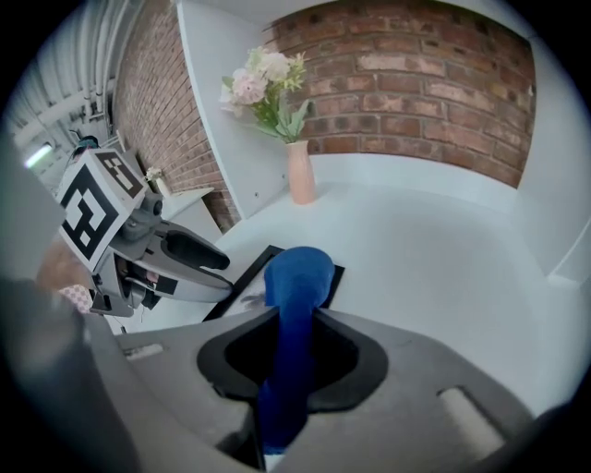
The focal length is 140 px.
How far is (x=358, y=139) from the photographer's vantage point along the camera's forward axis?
1.098 ft

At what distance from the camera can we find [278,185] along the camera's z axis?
0.39 metres

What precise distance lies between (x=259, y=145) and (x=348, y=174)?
0.794 feet

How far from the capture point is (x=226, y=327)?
0.06 meters

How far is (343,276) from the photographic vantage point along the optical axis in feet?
0.51

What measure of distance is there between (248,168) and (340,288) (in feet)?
0.95

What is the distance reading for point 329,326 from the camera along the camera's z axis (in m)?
0.07

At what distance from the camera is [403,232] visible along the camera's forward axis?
0.617 feet

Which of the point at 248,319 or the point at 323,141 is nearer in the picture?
the point at 248,319

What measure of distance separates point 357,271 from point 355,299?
1.47 inches

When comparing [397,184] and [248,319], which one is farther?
[397,184]

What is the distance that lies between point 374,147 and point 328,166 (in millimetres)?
152

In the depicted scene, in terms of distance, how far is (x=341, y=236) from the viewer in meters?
0.21

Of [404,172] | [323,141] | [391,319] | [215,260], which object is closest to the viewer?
[391,319]

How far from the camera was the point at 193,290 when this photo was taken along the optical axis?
10.7 centimetres

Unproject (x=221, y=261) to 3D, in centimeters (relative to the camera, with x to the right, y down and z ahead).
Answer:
(-11.0, 3.7, 18.8)

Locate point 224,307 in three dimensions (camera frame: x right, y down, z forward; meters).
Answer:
(-0.082, 0.081, 0.140)

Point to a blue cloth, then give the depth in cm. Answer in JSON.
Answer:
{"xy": [297, 277], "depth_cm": 11.0}
